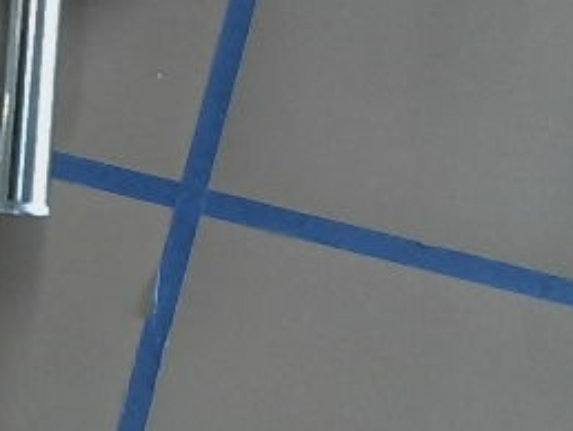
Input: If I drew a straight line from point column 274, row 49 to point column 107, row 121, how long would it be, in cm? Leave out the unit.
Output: 6.6
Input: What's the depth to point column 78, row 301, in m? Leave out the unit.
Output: 0.368
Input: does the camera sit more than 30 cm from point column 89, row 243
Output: Yes
